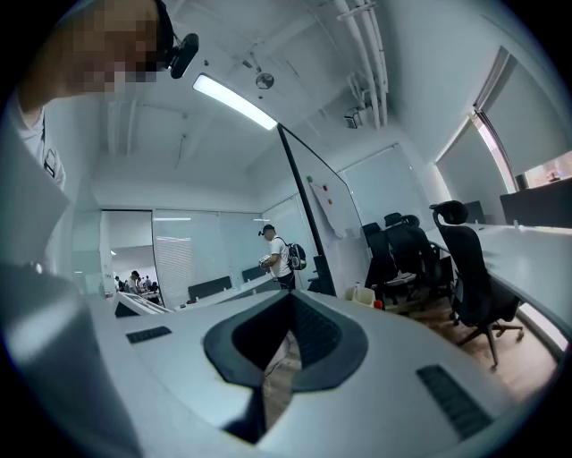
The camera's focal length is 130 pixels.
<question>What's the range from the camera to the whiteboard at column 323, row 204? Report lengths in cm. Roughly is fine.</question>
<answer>around 52 centimetres</answer>
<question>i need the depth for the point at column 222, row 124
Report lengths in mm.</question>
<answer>around 2074 millimetres</answer>
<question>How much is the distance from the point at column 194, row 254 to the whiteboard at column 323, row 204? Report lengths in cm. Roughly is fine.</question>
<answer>around 252 centimetres</answer>
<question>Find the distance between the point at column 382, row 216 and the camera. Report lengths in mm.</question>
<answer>around 2059 millimetres</answer>
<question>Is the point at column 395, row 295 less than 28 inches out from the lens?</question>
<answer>no</answer>
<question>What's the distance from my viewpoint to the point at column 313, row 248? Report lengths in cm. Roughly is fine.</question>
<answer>around 281 centimetres</answer>
